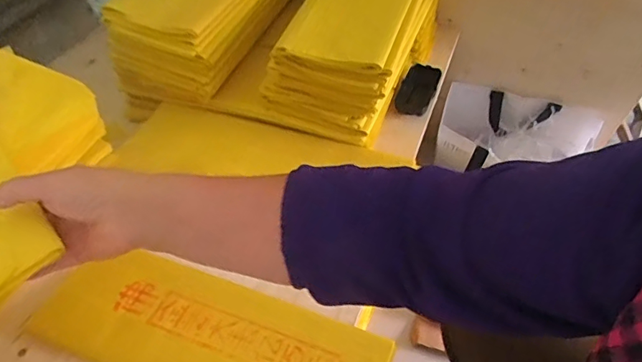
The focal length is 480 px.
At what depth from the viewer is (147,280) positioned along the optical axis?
55.1 cm

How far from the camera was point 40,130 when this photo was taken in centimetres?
51.0

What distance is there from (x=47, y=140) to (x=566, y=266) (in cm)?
49.3

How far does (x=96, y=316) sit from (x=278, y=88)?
32.6cm

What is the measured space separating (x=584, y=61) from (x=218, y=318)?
2.719ft

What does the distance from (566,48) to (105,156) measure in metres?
0.816

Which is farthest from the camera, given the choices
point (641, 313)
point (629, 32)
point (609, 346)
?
point (629, 32)

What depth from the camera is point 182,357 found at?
48.5cm

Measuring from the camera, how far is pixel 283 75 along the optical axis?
0.571 metres

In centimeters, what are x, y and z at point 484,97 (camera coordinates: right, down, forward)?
(37.6, -18.9, 107.2)

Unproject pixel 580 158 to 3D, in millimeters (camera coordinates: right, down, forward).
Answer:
(144, -12, 251)

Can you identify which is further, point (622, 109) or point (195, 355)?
point (622, 109)

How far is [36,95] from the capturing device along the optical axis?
0.544 m

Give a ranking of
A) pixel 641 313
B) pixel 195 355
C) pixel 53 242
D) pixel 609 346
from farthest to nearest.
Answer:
pixel 195 355 > pixel 53 242 > pixel 609 346 > pixel 641 313

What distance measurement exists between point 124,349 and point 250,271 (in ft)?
0.690

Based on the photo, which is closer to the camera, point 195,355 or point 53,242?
point 53,242

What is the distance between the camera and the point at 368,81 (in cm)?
52.9

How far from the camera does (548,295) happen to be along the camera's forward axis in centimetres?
27.1

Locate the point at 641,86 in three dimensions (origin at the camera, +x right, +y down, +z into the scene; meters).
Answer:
(0.642, -0.189, 0.908)

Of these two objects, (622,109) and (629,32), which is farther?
(622,109)

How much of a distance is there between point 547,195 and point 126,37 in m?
0.519

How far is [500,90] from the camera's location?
3.412 ft

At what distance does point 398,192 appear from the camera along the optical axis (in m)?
0.336
